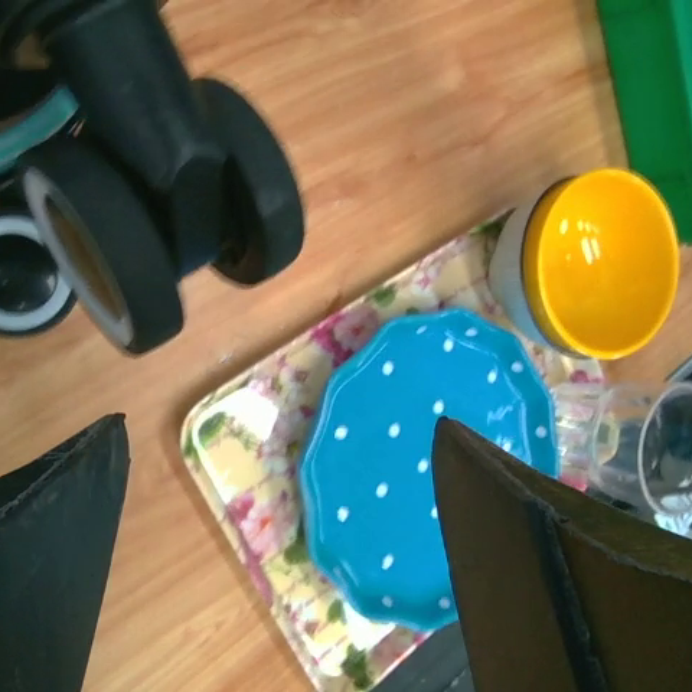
Input: The black wheel at 263,245 — how far ahead of the fingertips along the approach axis, in centimeters? Reply in plain English.
Output: Projected onto the approach axis, the distance from the fingertips to the black wheel at 263,245 comes to 3.8 centimeters.
Input: Lateral shift needed to align the end effector with the black wheel at 263,245, in centimeters? Reply in plain English.
Output: The side-to-side move that centers the gripper on the black wheel at 263,245 is 0.4 centimeters left.
